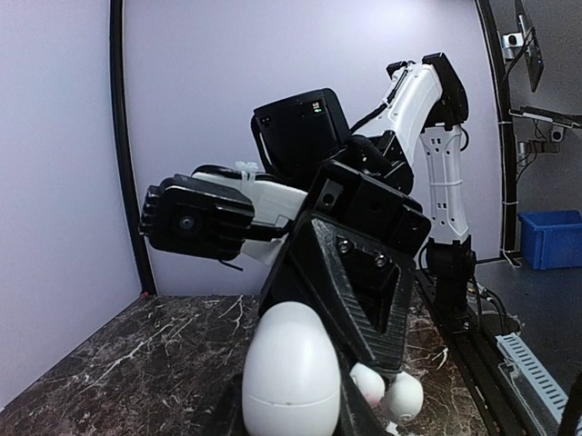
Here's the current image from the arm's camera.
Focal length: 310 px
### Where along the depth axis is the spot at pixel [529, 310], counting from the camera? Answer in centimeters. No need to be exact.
44

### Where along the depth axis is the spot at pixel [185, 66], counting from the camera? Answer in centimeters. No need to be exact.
73

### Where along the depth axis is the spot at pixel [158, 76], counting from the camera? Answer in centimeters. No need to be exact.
75

